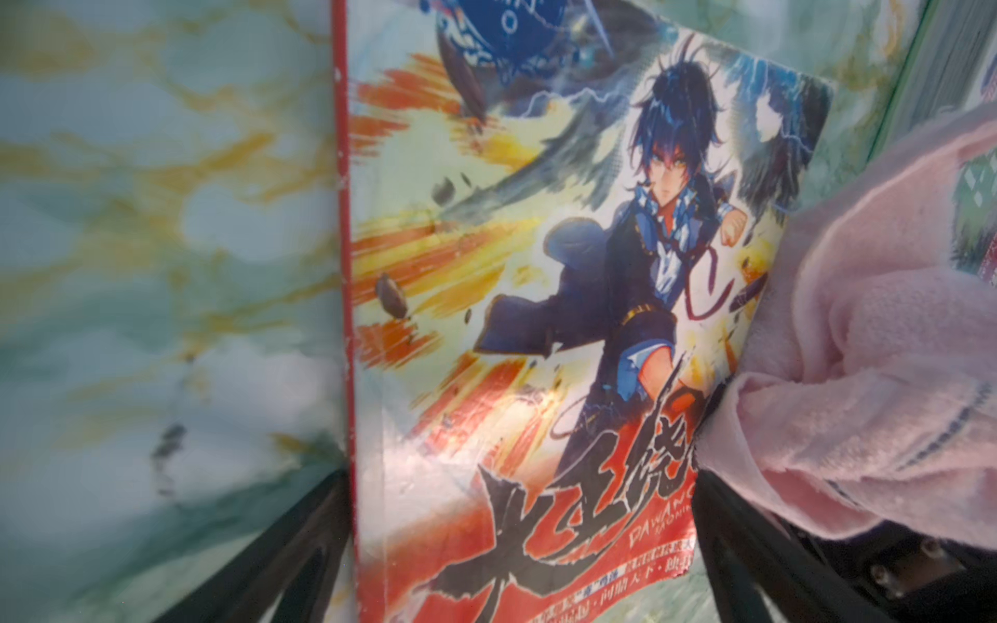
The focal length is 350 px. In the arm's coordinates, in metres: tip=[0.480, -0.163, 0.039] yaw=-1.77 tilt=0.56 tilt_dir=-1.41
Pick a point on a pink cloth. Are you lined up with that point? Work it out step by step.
Pink cloth: at (849, 433)
Going straight down, the gripper lands at: (492, 458)
Gap right in the image ≈ 0.097 m
Gap up in the image ≈ 0.005 m
Image right, in the arm's axes = (cos(yaw), sin(yaw)) = (cos(-1.77), sin(-1.77)) = (-0.198, -0.980)
Image up, in the arm's axes = (-sin(yaw), cos(yaw)) = (0.980, -0.198)
Move = gap right · image right + gap up · image up = 0.097 · (-0.198, -0.980) + 0.005 · (0.980, -0.198) = (-0.014, -0.096) m
Goal = tip + move = (0.480, -0.163) + (-0.014, -0.096) = (0.466, -0.259) m
Length of the move = √((-0.014)² + (-0.096)²) = 0.097 m
Lined up (within 0.02 m)? 0.097 ≥ 0.02, so no
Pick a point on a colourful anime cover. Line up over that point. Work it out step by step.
Colourful anime cover: at (576, 154)
Going straight down, the gripper lands at: (492, 458)
Gap right in the image ≈ 0.025 m
Gap up in the image ≈ 0.082 m
Image right, in the arm's axes = (cos(yaw), sin(yaw)) = (cos(-1.77), sin(-1.77)) = (-0.198, -0.980)
Image up, in the arm's axes = (-sin(yaw), cos(yaw)) = (0.980, -0.198)
Move = gap right · image right + gap up · image up = 0.025 · (-0.198, -0.980) + 0.082 · (0.980, -0.198) = (0.075, -0.041) m
Goal = tip + move = (0.480, -0.163) + (0.075, -0.041) = (0.555, -0.204) m
Length of the move = √(0.075² + (-0.041)²) = 0.085 m
Lined up to begin with (within 0.02 m)? 0.085 ≥ 0.02, so no
